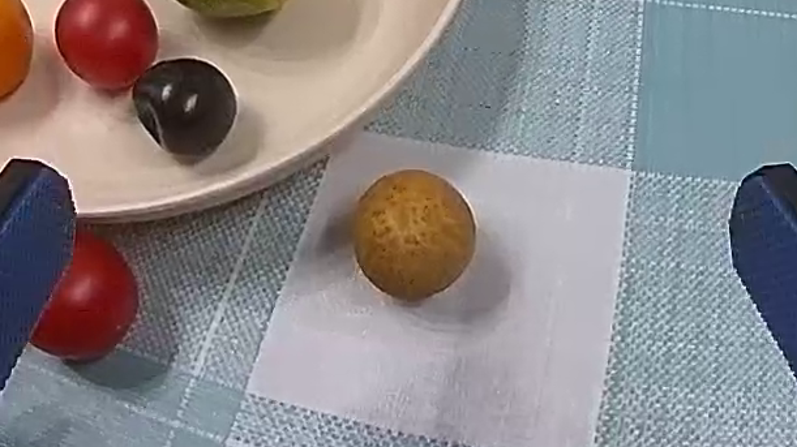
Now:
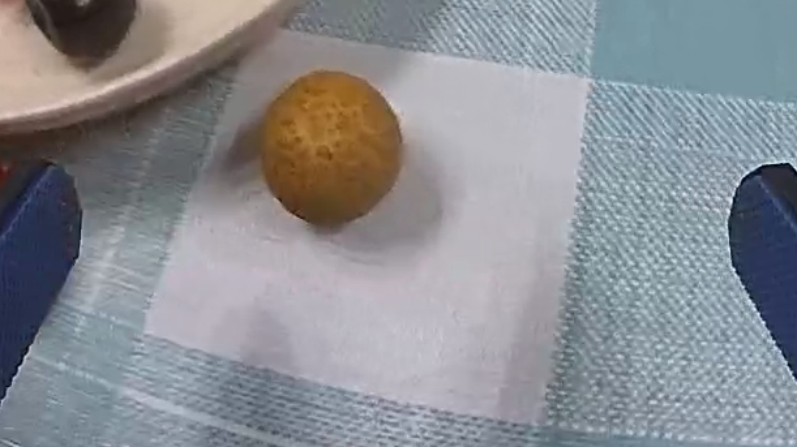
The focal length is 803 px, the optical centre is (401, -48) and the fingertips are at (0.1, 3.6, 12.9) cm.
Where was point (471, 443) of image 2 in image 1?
out of view
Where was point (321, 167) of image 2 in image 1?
[408, 252]
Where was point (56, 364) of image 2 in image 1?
[171, 421]
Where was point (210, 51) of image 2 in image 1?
[306, 154]
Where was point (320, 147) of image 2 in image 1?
[407, 236]
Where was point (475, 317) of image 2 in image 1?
[535, 374]
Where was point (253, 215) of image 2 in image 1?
[344, 292]
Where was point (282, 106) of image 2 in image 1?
[371, 200]
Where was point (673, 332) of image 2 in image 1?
[703, 384]
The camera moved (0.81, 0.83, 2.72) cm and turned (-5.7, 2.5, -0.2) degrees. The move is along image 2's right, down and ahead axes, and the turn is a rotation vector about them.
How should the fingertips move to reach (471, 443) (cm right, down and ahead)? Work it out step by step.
Match in image 1: out of view, so can't triangulate
Depth ≈ 11.8 cm
Right of the camera ≈ 1.2 cm
Down from the camera ≈ 8.4 cm
From the fingertips = (right, down, depth) − fingertips = (1.2, 8.4, 11.8) − (0.1, 3.6, 12.9) = (1.1, 4.8, -1.1) cm
Would the fingertips close on that exact spot? no
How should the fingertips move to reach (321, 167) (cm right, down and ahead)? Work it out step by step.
Match in image 1: (408, 252)
Lens distortion: small
Corrected for the turn = (408, 252) rotated by (5.7, -2.5, 0.2) degrees = (372, 164)
Disparity in x = 372 − 321 = 51 px
Pixels from centre = 372 − 401 = -29 px
Depth = (focal length × move right − pixels from centre × move ahead) ÷ disparity = (803 × 0.81 − (-29) × 2.72) ÷ 51 = (650.43 − (-78.88)) ÷ 51 = 729.31 ÷ 51 = 14.3 cm
Right of the camera ≈ -1.5 cm
Down from the camera ≈ 4.0 cm
From the fingertips = (right, down, depth) − fingertips = (-1.5, 4.0, 14.3) − (0.1, 3.6, 12.9) = (-1.6, 0.4, 1.4) cm
Would the fingertips close on that exact spot? maybe
